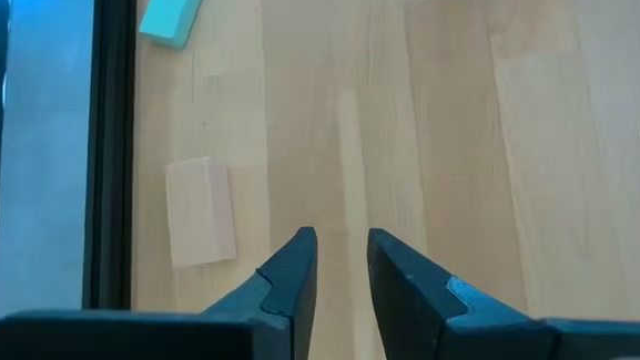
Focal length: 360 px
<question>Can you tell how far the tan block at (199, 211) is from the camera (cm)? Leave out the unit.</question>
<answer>19.7</answer>
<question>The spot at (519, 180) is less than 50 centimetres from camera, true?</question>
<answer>Yep.</answer>
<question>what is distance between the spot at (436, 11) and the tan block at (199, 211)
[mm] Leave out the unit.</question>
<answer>186</answer>
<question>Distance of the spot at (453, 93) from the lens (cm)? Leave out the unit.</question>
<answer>21.3</answer>
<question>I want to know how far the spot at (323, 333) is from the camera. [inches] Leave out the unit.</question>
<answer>8.0</answer>
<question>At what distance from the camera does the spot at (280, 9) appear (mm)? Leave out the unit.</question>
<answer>243</answer>
